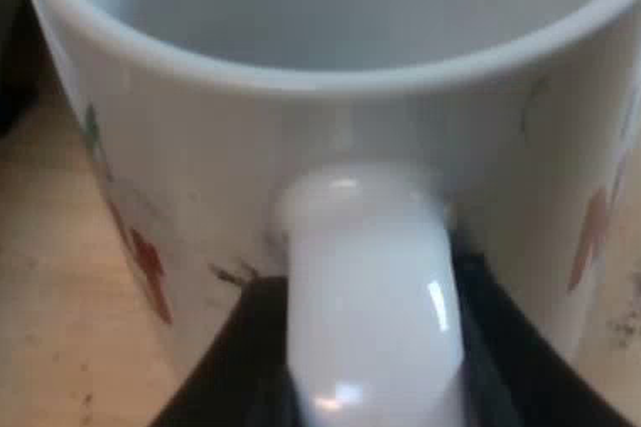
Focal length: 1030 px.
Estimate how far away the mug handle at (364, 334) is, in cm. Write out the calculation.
Physical size ≈ 1.5 cm
Endpoints: (288, 339), (460, 328)
Apparent size = √((460 − 288)² + (339 − 328)²) = 172 px
Distance from the camera = focal length × physical size ÷ apparent size = 1030 × 1.5 ÷ 172 = 9.0 cm
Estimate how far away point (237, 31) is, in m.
0.18
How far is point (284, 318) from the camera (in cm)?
9.6
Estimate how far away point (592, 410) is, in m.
0.08
